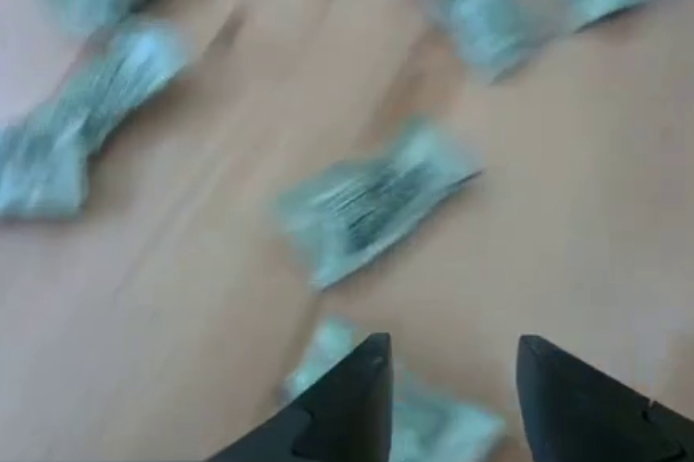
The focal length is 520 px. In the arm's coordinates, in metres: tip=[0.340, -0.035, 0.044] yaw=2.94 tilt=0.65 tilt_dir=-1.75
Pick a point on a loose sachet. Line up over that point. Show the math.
Loose sachet: at (413, 438)
Going straight down, the gripper lands at: (447, 375)
Offset right in the picture ~ -0.009 m
Offset up in the picture ~ -0.017 m
Picture right, in the arm's axes = (cos(yaw), sin(yaw)) = (cos(2.94), sin(2.94)) = (-0.980, 0.200)
Picture up, in the arm's axes = (-sin(yaw), cos(yaw)) = (-0.200, -0.980)
Move = offset right * picture right + offset up * picture up = -0.009 * (-0.980, 0.200) + (-0.017) * (-0.200, -0.980) = (0.012, 0.015) m
New position = tip + move = (0.340, -0.035) + (0.012, 0.015) = (0.352, -0.020) m
Distance to move = sqrt(0.012**2 + 0.015**2) = 0.019 m
Lined up before the move (within 0.02 m)? 0.019 < 0.02, so yes
